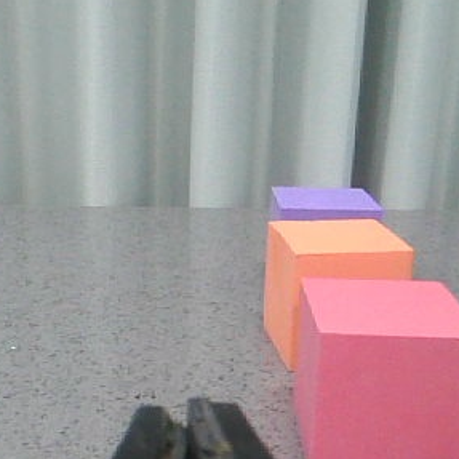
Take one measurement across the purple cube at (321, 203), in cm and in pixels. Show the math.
True span ~ 6.4 cm
Opposite edges: (272, 203), (378, 203)
Span in pixels = 378 - 272 = 106 px
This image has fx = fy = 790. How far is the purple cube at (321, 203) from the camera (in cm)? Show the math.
Distance from the camera = focal length * true span / span in pixels = 790 * 6.4 / 106 = 47.7 cm
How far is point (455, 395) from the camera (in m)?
0.291
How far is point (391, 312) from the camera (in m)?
0.304
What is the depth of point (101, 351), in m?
0.411
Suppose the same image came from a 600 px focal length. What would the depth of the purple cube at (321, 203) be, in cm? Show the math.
Distance from the camera = focal length * true span / span in pixels = 600 * 6.4 / 106 = 36.2 cm
